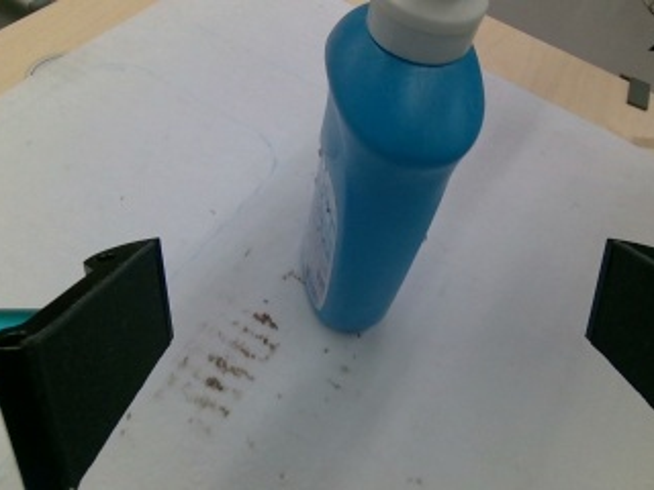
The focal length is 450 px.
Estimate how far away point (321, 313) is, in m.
0.25
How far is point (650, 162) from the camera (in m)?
0.37
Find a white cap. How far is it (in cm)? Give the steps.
Location: (424, 29)
Endpoints: (370, 32), (475, 32)
Size in the image = 475 - 370 = 105 px
Physical size ≈ 2.9 cm
Depth = focal length × physical size / size in the image = 450 × 2.9 / 105 = 12.4 cm
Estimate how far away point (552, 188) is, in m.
0.34
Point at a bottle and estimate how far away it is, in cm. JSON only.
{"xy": [403, 113], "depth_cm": 13.1}
